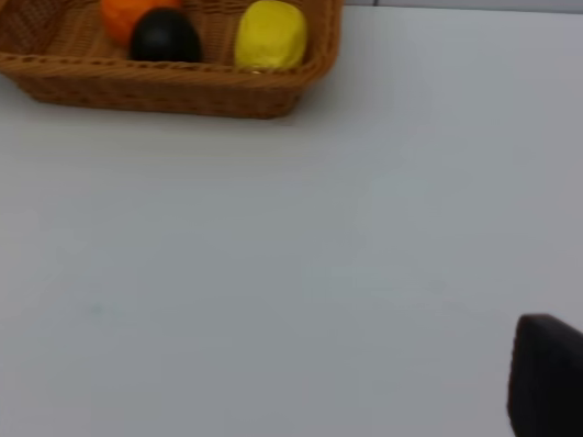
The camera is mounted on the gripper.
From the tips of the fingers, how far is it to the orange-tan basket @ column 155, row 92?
Approx. 42.2 cm

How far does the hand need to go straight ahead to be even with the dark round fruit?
Approx. 42.3 cm

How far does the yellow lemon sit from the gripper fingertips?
Approx. 42.0 cm

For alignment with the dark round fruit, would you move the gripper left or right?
Left

